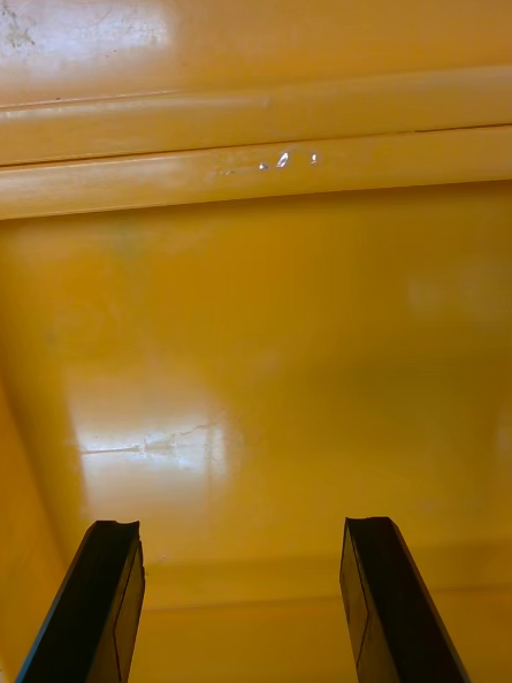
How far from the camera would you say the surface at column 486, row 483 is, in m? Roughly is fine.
The camera is 0.27 m from the surface at column 486, row 483.
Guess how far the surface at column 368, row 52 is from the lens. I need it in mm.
Around 174 mm.
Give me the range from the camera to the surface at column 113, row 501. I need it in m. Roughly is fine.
The depth is 0.27 m.
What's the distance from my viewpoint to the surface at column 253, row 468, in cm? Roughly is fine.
The depth is 26 cm.
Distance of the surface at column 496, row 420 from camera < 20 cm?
no
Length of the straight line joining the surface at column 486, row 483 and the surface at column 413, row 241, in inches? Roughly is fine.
It's about 6 in.
